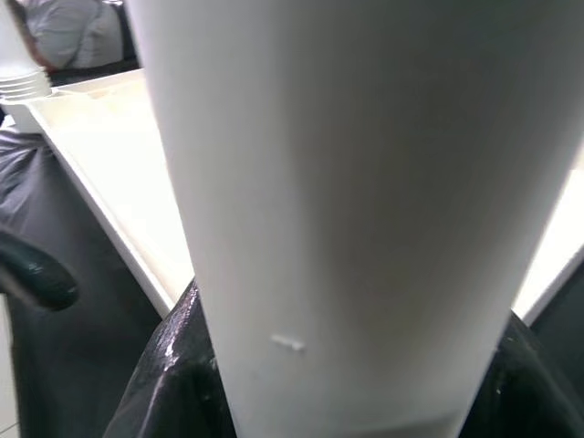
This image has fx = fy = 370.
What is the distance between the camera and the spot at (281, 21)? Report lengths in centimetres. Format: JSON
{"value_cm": 3.9}
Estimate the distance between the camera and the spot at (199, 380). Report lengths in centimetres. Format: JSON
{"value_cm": 6.0}
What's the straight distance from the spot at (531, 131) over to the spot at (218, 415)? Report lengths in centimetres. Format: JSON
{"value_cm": 6.4}
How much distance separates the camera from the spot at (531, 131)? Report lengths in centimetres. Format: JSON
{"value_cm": 4.5}
